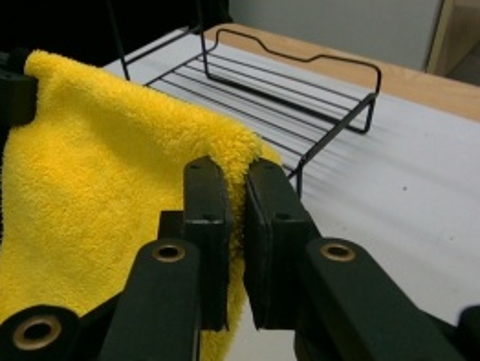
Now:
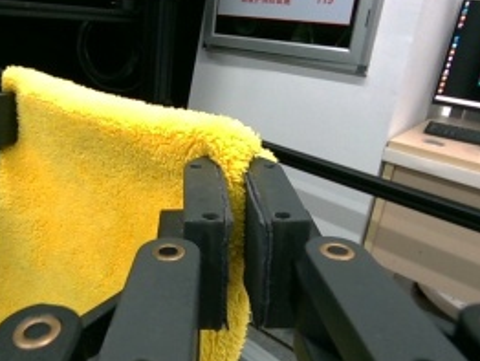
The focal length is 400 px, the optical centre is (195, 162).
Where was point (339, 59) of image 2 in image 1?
out of view
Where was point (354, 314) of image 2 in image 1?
on the gripper
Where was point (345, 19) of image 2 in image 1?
out of view
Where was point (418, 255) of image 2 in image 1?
out of view
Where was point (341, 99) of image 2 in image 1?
out of view
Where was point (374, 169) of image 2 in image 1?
out of view
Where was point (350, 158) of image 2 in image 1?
out of view
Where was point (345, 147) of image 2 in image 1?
out of view
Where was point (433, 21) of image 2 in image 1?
out of view
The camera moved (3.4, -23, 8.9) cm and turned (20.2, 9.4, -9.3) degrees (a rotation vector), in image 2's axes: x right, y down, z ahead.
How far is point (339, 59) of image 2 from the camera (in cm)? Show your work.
Same point in image 1: out of view, so can't triangulate
Depth by eye ≈ 119.6 cm
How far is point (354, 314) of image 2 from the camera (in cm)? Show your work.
Same point in image 1: it moves with the camera, so can't triangulate
Depth by eye ≈ 5.4 cm
